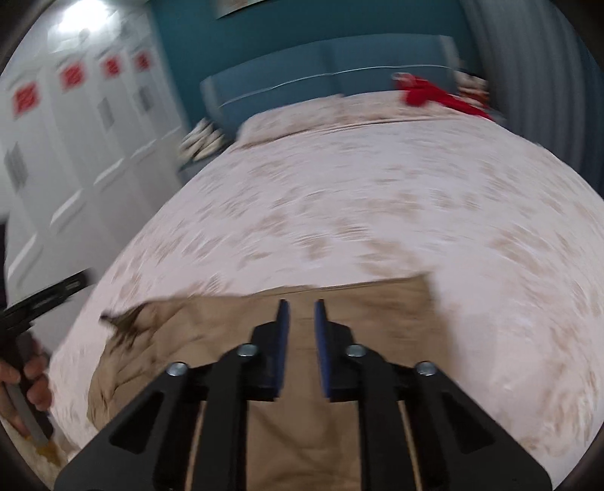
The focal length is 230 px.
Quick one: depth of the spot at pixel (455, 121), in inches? 35.4 inches.
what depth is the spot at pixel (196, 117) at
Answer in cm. 175.3 centimetres.
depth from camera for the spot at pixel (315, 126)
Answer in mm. 1191 millimetres.
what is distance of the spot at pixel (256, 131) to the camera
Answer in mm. 1248 millimetres.
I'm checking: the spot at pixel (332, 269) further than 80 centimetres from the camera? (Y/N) N.
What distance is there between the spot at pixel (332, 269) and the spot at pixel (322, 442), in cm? 25.5 centimetres.
